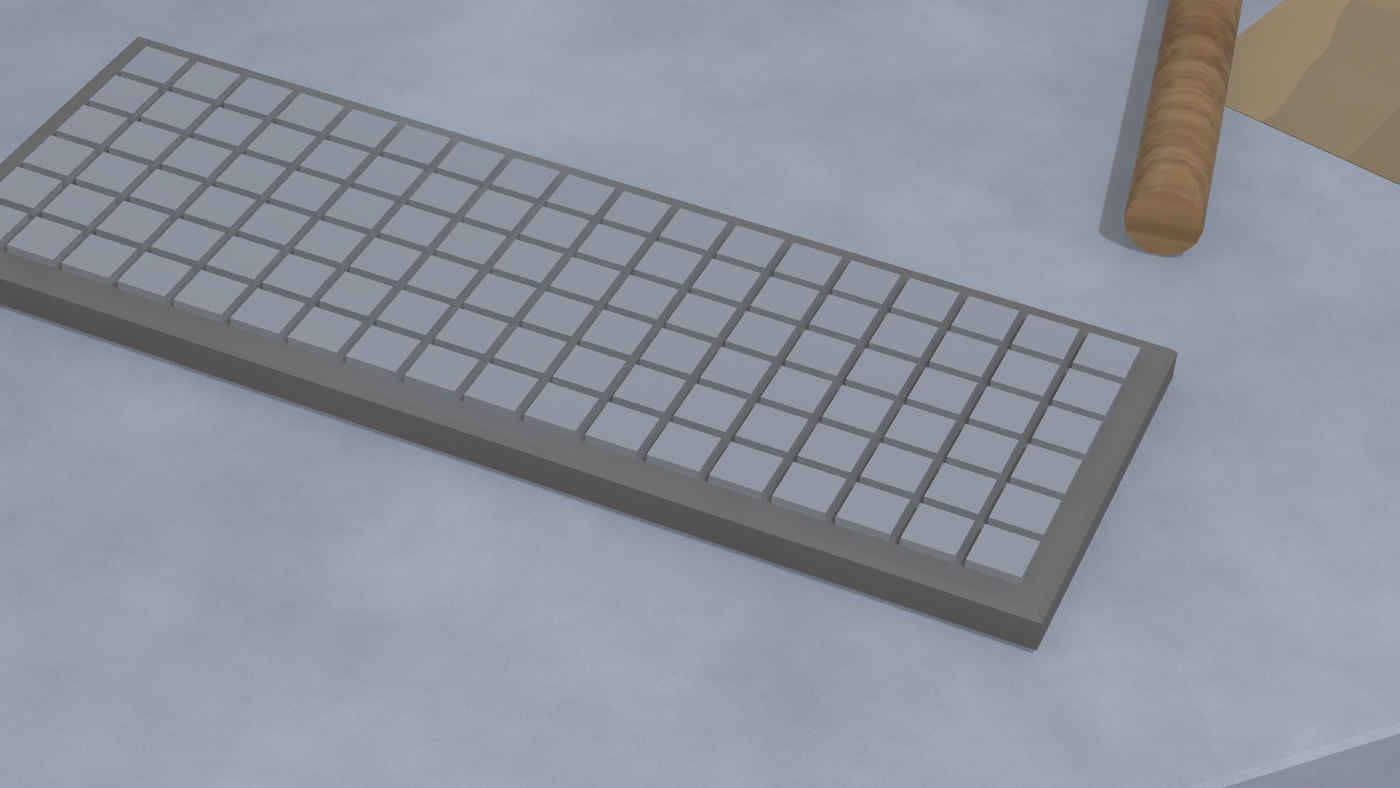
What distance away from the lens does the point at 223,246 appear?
918 millimetres

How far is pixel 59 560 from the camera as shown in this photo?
0.83 meters

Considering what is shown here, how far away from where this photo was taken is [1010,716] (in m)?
0.81

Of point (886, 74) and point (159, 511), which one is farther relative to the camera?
point (886, 74)

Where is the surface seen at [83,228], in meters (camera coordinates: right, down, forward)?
(-0.186, -0.050, 0.923)

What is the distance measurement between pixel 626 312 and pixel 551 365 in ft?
0.11

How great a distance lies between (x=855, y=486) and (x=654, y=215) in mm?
135

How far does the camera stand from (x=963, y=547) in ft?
2.75

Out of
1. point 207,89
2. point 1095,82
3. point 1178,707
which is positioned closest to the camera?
point 1178,707

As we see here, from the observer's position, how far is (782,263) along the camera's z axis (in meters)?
0.93

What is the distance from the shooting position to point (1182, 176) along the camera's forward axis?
961 millimetres

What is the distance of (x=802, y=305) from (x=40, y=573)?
23.7 cm

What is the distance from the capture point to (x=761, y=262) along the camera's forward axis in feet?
3.04

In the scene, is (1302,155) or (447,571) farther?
(1302,155)

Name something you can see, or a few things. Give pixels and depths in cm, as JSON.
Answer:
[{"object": "keyboard", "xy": [583, 334], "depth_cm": 90.0}]

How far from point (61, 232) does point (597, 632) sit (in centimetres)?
22.0

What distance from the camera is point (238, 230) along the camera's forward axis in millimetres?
929

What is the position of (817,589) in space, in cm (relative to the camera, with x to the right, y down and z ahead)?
(3.2, 5.4, 84.3)
